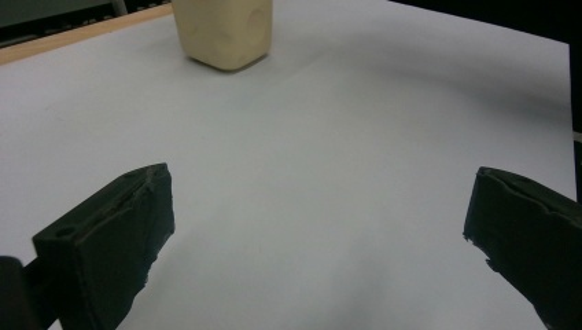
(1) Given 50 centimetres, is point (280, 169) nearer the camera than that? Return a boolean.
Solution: true
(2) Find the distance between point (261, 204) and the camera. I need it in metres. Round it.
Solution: Close to 0.20 metres.
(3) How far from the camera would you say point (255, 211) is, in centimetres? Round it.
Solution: Roughly 19 centimetres.
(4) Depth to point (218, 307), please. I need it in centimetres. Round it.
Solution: 15 centimetres from the camera.
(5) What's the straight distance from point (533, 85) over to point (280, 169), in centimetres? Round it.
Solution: It comes to 32 centimetres.
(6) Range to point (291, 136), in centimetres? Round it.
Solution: It's about 25 centimetres away.
